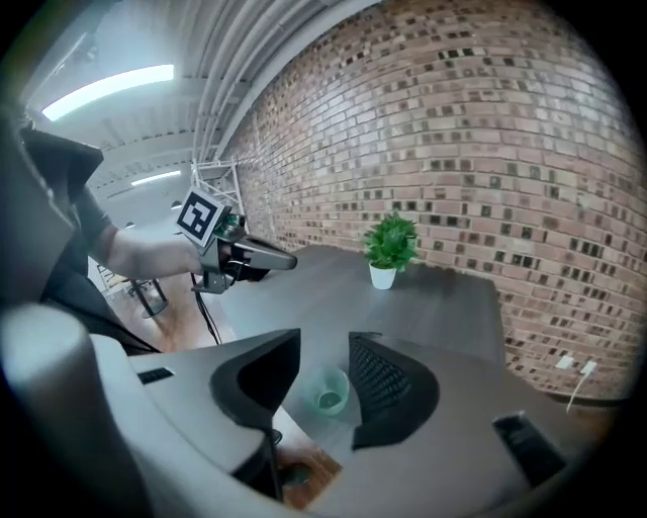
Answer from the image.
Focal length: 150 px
- depth to pixel [441, 188]: 53.1 centimeters
- excess range of pixel [293, 183] relative to the cup located at [331, 392]: 95.1 centimeters
- Euclidean the cup located at [331, 392]–pixel [423, 157]: 86.4 centimeters
- closer: pixel [432, 298] or pixel [385, 145]: pixel [432, 298]
- pixel [417, 339] camera depth: 34.1 centimeters
- measured depth of pixel [299, 299]: 58.4 centimeters
- pixel [423, 157] z distance from camera: 53.2 centimeters
